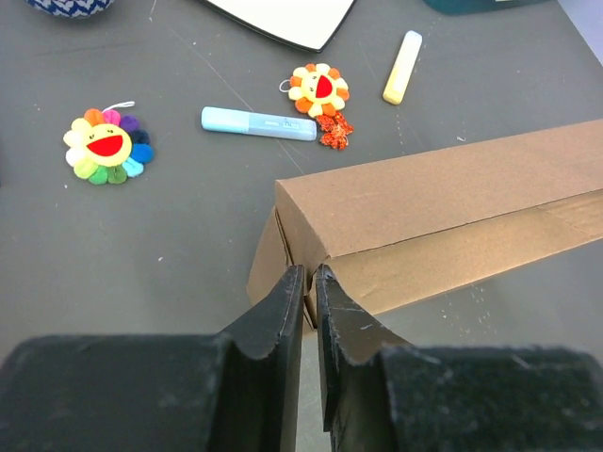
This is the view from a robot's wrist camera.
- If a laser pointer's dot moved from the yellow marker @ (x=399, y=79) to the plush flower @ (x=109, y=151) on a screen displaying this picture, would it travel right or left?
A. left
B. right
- A.
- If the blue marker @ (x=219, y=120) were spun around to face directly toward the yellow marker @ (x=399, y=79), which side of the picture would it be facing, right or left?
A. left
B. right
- B.
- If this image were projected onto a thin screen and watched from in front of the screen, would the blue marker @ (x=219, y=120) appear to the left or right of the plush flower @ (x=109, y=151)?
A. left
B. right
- B.
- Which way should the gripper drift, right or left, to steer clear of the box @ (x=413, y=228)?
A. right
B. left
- B.
